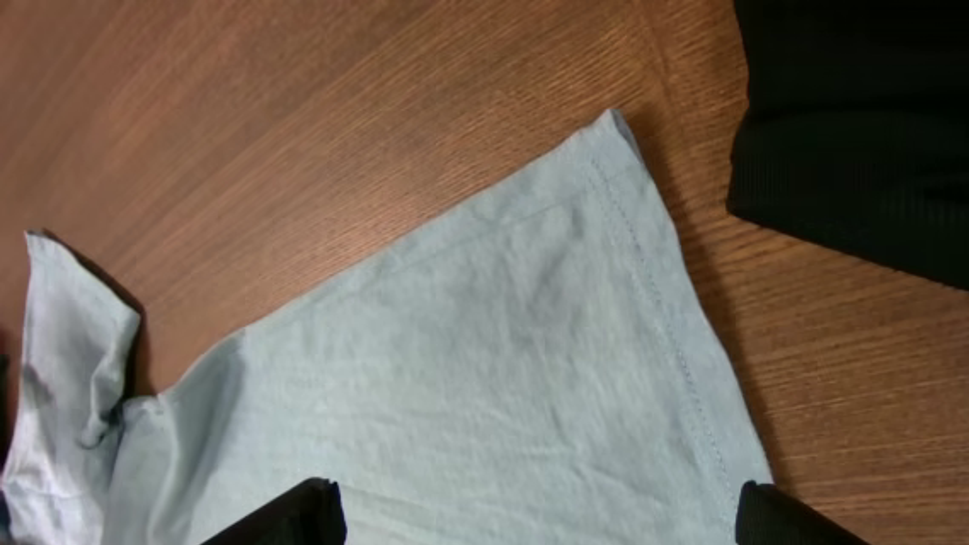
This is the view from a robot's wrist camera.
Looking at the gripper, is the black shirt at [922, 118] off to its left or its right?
right

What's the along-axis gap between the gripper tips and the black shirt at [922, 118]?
about 87 mm

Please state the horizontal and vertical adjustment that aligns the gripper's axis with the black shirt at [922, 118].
right: 105 mm, then up: 55 mm

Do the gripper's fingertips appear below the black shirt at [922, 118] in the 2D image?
yes

